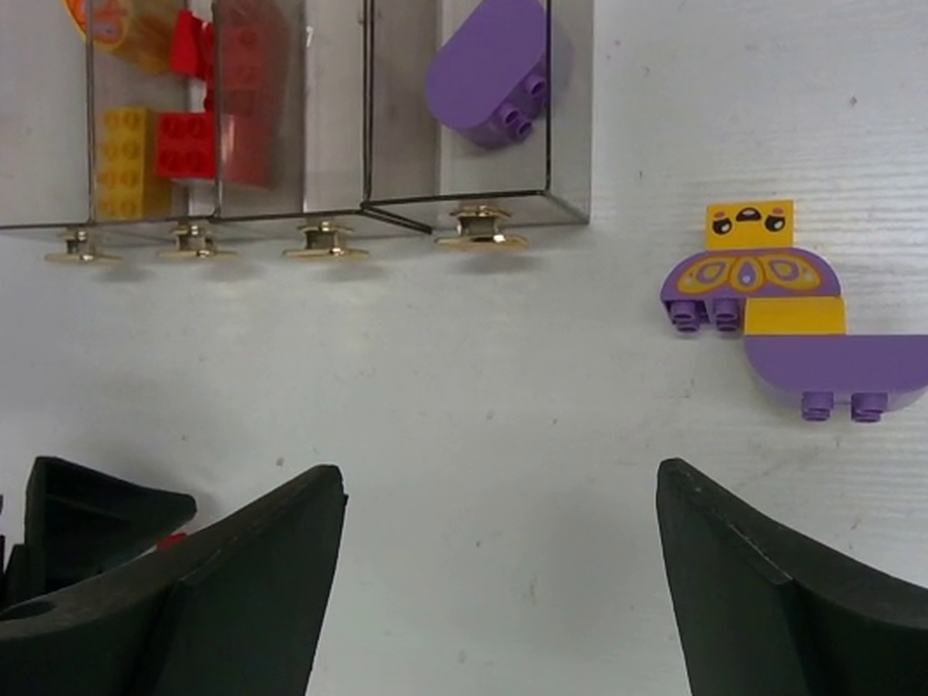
- As seen in the frame, should the yellow brick at (770,316) be carried up or down to reach the purple lego at (487,77)?
- Up
- In the photo, does the yellow brick at (770,316) lie right or left of the purple lego at (487,77)?
- Right
- To place the purple lego at (487,77) at the yellow lego at (742,224), which direction across the image would it travel, left or right?
- Right
